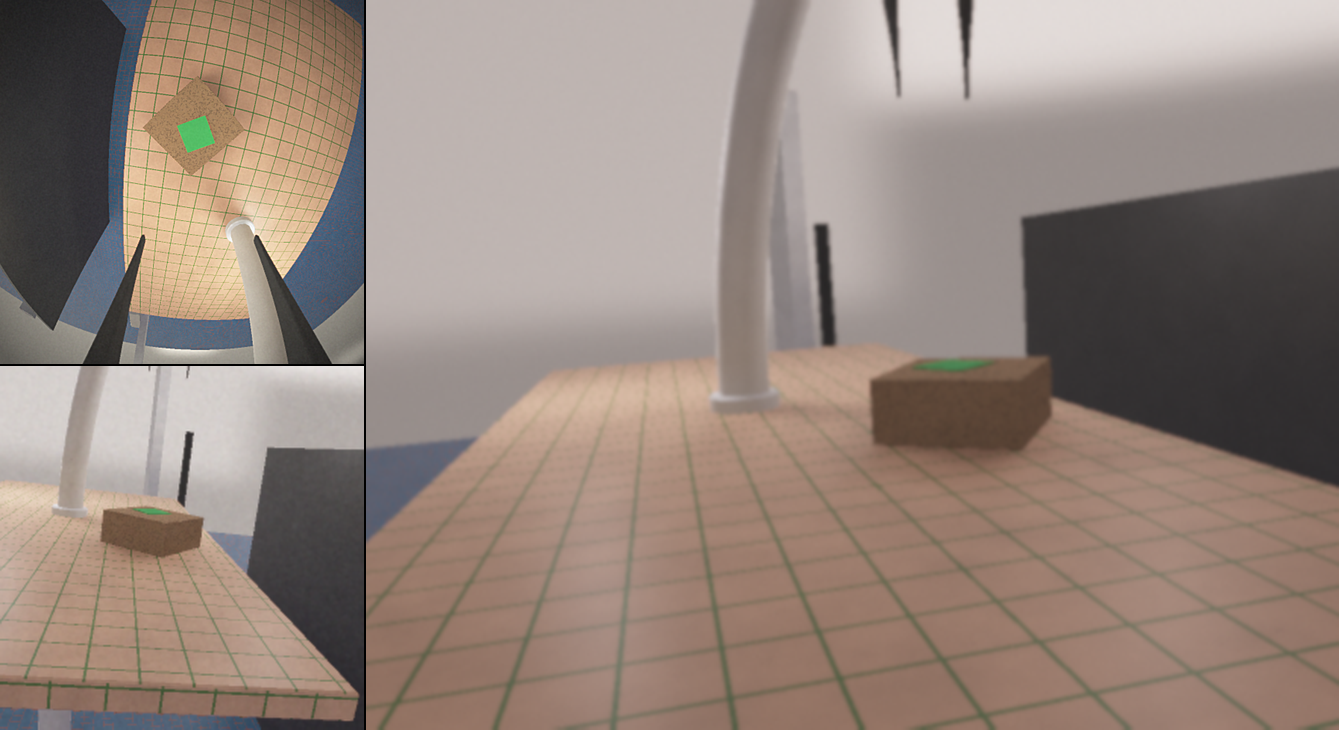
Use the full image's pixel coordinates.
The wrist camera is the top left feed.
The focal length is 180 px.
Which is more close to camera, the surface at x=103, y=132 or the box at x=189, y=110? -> the box at x=189, y=110
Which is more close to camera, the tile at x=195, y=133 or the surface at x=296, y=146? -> the tile at x=195, y=133
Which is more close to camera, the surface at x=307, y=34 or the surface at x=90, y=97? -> the surface at x=307, y=34
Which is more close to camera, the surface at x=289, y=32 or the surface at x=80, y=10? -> the surface at x=289, y=32
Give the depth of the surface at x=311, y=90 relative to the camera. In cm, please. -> 35.6 cm
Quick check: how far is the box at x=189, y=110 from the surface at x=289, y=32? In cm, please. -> 36.2 cm
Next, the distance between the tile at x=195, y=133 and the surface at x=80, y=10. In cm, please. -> 72.6 cm
